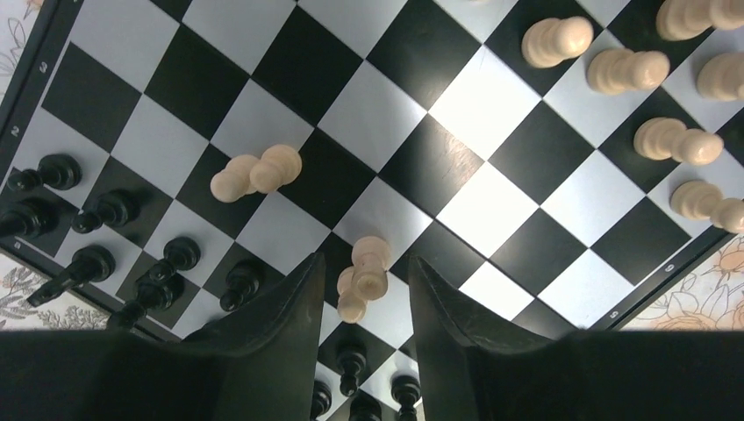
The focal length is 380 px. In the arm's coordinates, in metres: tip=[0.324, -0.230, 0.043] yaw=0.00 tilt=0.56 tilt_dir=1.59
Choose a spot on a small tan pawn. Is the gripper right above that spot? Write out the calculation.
Small tan pawn: pixel (698, 202)
Spot straight below the gripper: (368, 262)
Error right in the image ≈ 0.132 m
Error up in the image ≈ 0.023 m
Image right, in the arm's axes = (cos(yaw), sin(yaw)) = (cos(0.00), sin(0.00)) = (1.000, 0.000)
Image up, in the arm's axes = (-sin(yaw), cos(yaw)) = (0.000, 1.000)
Move = error right × image right + error up × image up = 0.132 × (1.000, 0.000) + 0.023 × (0.000, 1.000) = (0.132, 0.023) m
New position = tip + move = (0.324, -0.230) + (0.132, 0.023) = (0.456, -0.207) m
Distance to move = √(0.132² + 0.023²) = 0.134 m
Lined up (within 0.02 m)? 0.134 ≥ 0.02, so no
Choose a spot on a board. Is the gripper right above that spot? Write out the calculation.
Board: pixel (471, 160)
Spot straight below the gripper: (368, 262)
Error right in the image ≈ 0.042 m
Error up in the image ≈ 0.037 m
Image right, in the arm's axes = (cos(yaw), sin(yaw)) = (cos(0.00), sin(0.00)) = (1.000, 0.000)
Image up, in the arm's axes = (-sin(yaw), cos(yaw)) = (0.000, 1.000)
Move = error right × image right + error up × image up = 0.042 × (1.000, 0.000) + 0.037 × (0.000, 1.000) = (0.042, 0.037) m
New position = tip + move = (0.324, -0.230) + (0.042, 0.037) = (0.366, -0.193) m
Distance to move = √(0.042² + 0.037²) = 0.056 m
Lined up (within 0.02 m)? 0.056 ≥ 0.02, so no
